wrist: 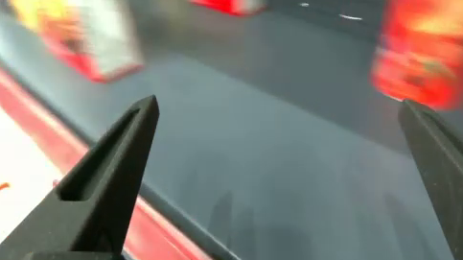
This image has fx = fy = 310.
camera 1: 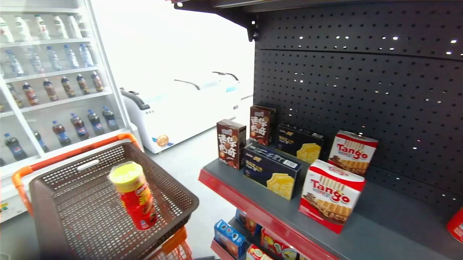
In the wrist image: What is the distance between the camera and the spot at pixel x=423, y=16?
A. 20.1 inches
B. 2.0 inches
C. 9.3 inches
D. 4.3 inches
C
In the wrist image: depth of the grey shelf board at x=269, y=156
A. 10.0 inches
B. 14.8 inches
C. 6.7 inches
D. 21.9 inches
A
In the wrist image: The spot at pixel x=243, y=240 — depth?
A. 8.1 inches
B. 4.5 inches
A
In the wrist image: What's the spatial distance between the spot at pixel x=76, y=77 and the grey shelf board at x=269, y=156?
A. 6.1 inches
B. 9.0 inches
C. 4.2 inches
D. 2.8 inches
B
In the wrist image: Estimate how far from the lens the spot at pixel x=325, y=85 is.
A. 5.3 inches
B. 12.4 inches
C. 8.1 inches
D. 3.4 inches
B
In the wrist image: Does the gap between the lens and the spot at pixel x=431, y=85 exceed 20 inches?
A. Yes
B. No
B
